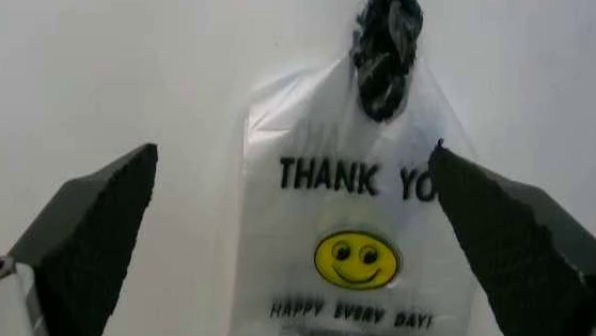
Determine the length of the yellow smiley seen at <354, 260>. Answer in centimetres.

10.9 centimetres.

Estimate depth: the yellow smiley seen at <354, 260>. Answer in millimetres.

452 millimetres.

